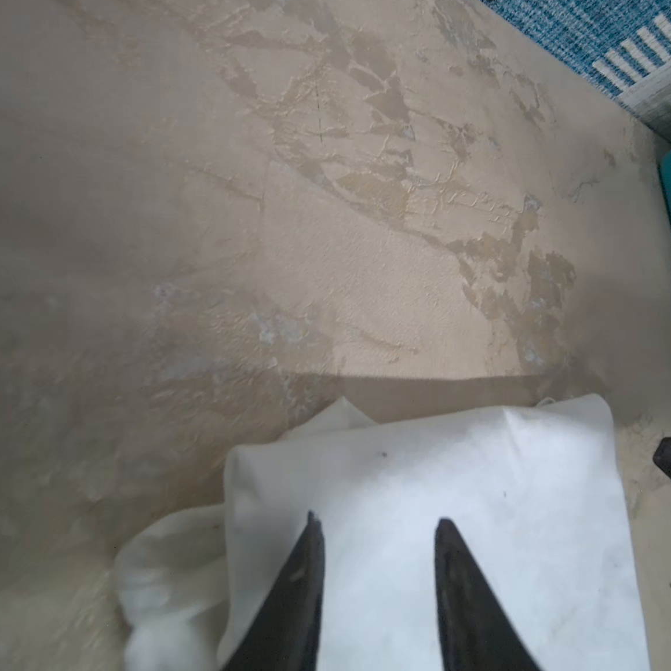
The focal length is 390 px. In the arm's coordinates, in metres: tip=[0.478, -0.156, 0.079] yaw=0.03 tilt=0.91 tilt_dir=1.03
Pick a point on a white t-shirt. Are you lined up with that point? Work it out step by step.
White t-shirt: at (446, 489)
Spot straight below the gripper: (317, 516)
Error right in the image ≈ 0.059 m
Error up in the image ≈ 0.001 m
Image right, in the arm's axes = (cos(yaw), sin(yaw)) = (cos(0.03), sin(0.03)) = (1.000, 0.030)
Image up, in the arm's axes = (-sin(yaw), cos(yaw)) = (-0.030, 1.000)
Move = error right · image right + error up · image up = 0.059 · (1.000, 0.030) + 0.001 · (-0.030, 1.000) = (0.059, 0.003) m
Target = tip + move = (0.478, -0.156) + (0.059, 0.003) = (0.537, -0.153) m
Distance to move = √(0.059² + 0.003²) = 0.059 m
Lined up (within 0.02 m)? 0.059 ≥ 0.02, so no
